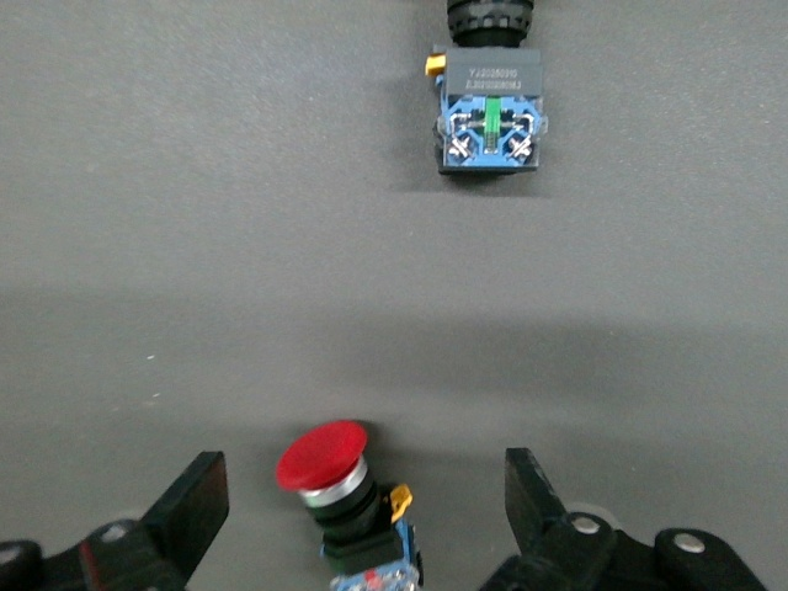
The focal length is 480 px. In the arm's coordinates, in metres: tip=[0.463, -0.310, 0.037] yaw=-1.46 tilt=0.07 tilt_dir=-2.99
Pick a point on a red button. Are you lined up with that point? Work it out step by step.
Red button: at (323, 459)
Going straight down, the gripper lands at: (374, 426)
Offset right in the picture ≈ -0.020 m
Offset up in the picture ≈ -0.004 m
Picture right, in the arm's axes = (cos(yaw), sin(yaw)) = (cos(-1.46), sin(-1.46)) = (0.111, -0.994)
Picture up, in the arm's axes = (-sin(yaw), cos(yaw)) = (0.994, 0.111)
Move = offset right * picture right + offset up * picture up = -0.020 * (0.111, -0.994) + (-0.004) * (0.994, 0.111) = (-0.006, 0.019) m
Target = tip + move = (0.463, -0.310) + (-0.006, 0.019) = (0.457, -0.291) m
Distance to move = sqrt((-0.006)^2 + 0.019^2) = 0.01992 m
Lined up (within 0.02 m)? 0.01992 < 0.02, so yes
